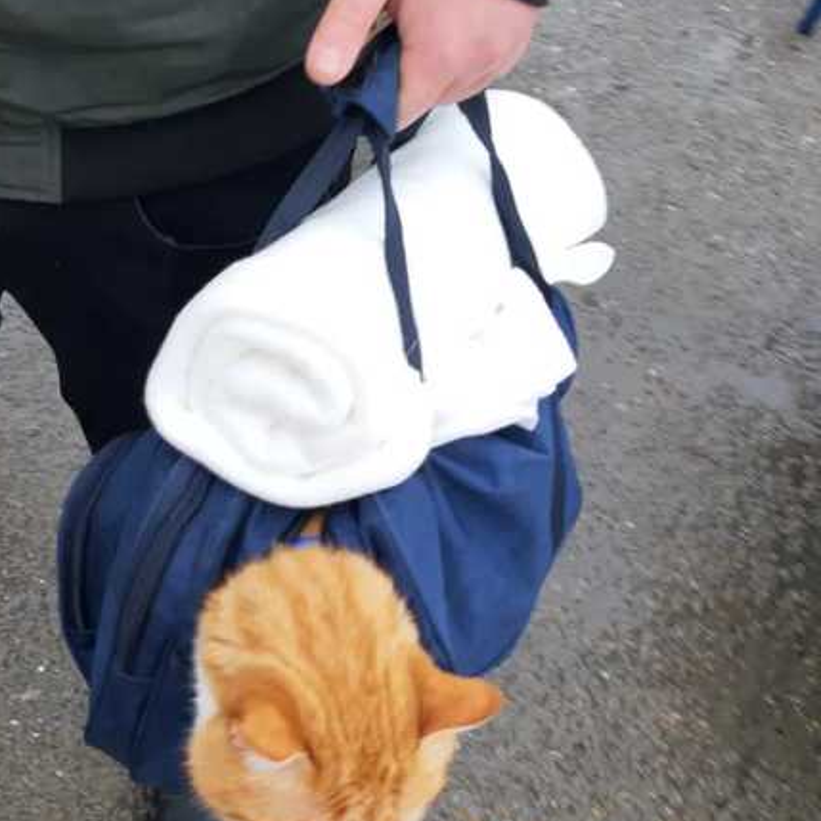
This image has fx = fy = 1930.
- Please tell me the depth of the bag handle located at [381, 134] as seen from the camera. No need to be exact.
- 1.2 meters.
